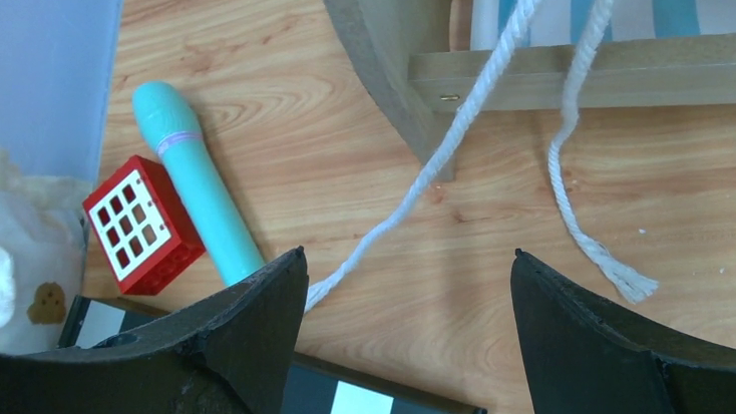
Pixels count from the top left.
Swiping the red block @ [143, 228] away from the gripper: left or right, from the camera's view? Left
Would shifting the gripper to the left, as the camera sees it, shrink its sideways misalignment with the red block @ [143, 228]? Yes
